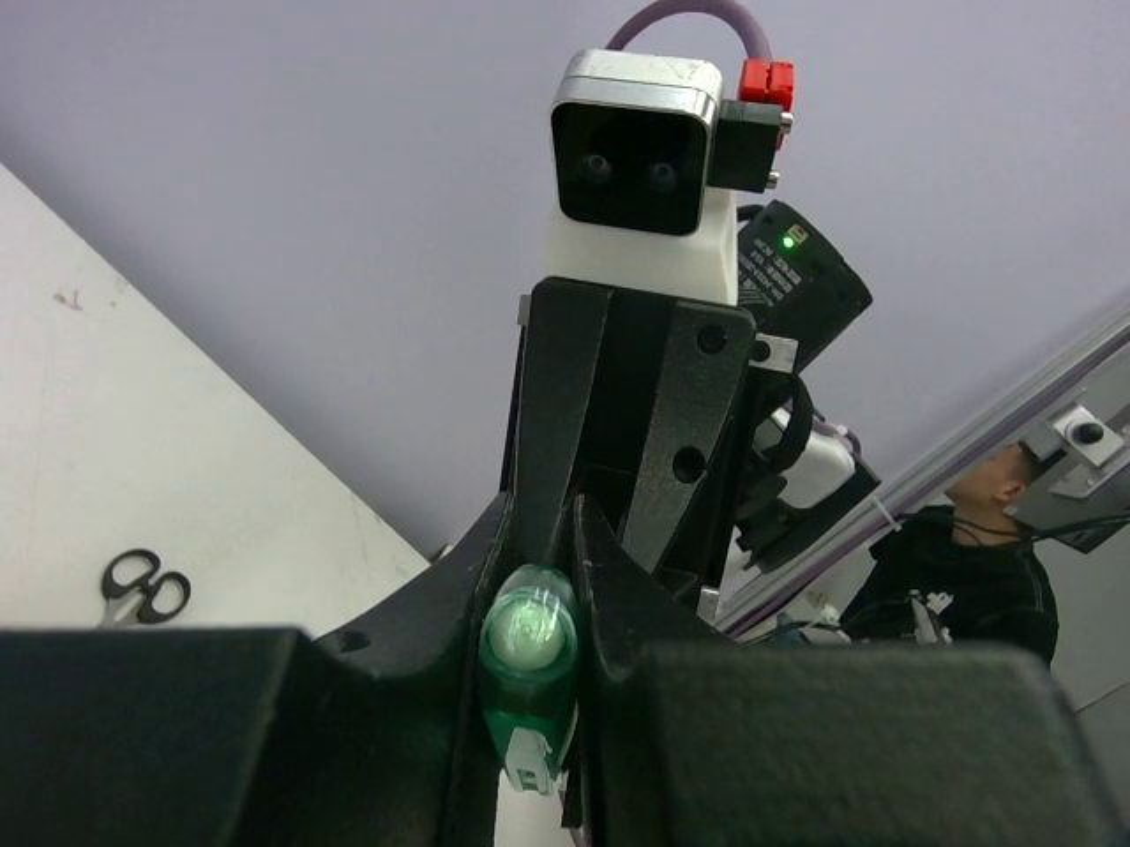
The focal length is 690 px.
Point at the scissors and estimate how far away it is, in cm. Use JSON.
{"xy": [135, 595], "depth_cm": 48.3}
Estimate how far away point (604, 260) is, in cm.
19.7
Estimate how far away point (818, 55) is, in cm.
64.8
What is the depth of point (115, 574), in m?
0.484
